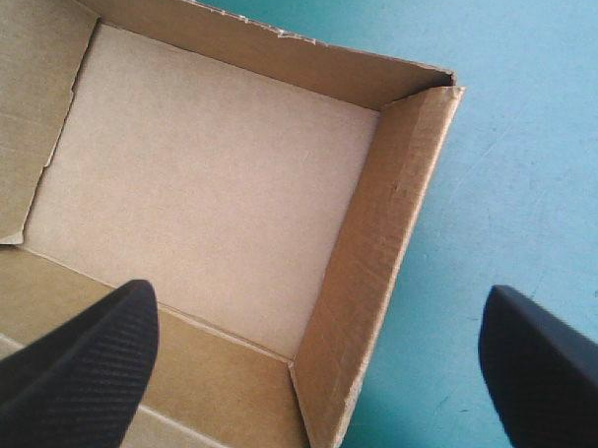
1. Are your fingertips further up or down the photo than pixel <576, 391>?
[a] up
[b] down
a
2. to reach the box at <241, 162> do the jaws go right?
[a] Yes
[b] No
b
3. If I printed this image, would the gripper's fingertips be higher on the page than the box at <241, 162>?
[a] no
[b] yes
a
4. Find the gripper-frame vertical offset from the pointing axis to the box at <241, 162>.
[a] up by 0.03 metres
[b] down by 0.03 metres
b
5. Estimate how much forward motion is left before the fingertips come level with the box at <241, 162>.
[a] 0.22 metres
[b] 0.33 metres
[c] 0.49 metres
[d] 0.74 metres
a
